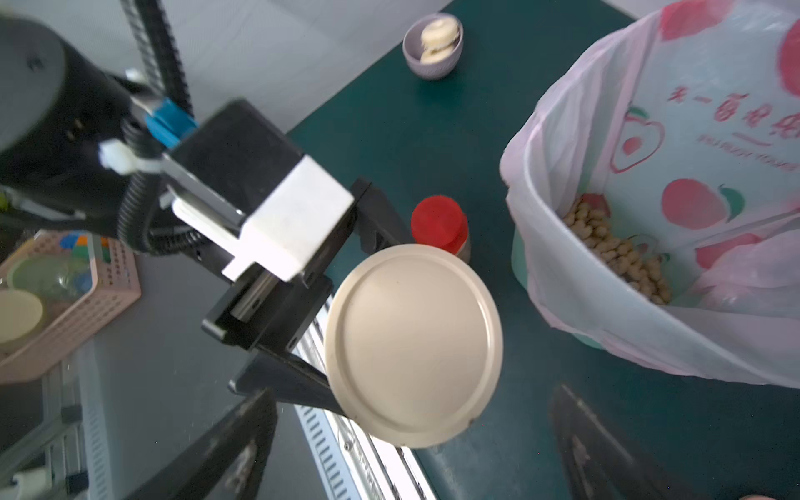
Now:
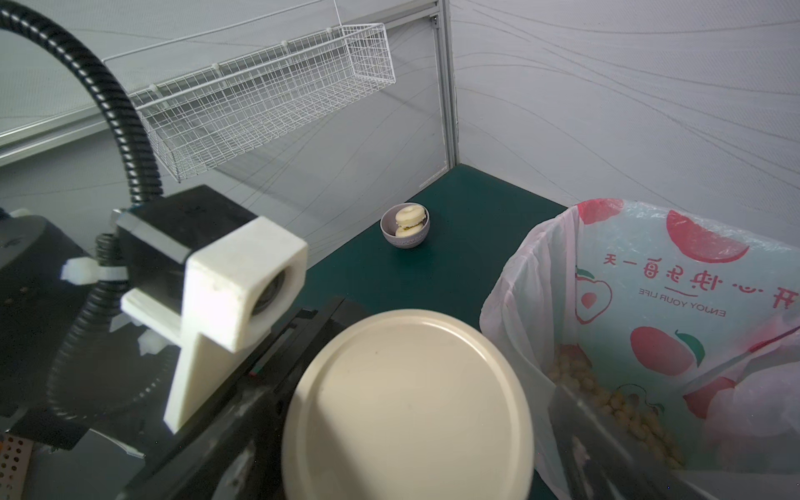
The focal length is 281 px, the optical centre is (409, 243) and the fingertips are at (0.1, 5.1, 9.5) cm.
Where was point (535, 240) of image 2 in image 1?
[588, 61]
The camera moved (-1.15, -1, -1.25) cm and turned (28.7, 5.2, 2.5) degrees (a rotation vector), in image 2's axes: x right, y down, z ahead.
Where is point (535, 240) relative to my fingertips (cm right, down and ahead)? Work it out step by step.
In image 1: (588, 61)
Lens distortion: small, but non-square pixels can throw off triangulation
Depth ≈ 27.5 cm
Right of the camera = (x - centre x) · depth / focal length = (535 - 409) · 27.5 / 281 = 12.3 cm
Down from the camera = (y - centre y) · depth / focal length = (240 - 243) · 27.5 / 281 = -0.3 cm
From the fingertips = (right, down, depth) - fingertips = (12.3, -0.3, 27.5) - (0.1, 5.1, 9.5) = (12.2, -5.4, 18.0) cm
Between the fingers? no
